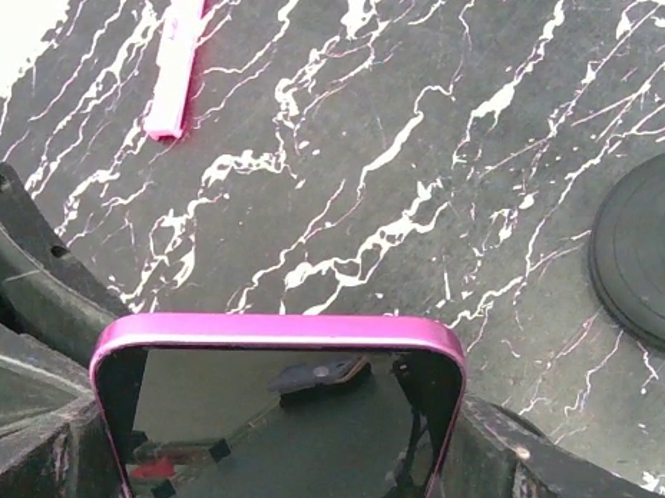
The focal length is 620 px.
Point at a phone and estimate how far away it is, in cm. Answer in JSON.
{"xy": [278, 414], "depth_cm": 12.1}
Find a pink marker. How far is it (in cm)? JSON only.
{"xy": [182, 17], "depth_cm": 47.5}
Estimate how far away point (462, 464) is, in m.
0.124
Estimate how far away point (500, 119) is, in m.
0.375
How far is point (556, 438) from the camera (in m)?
0.331
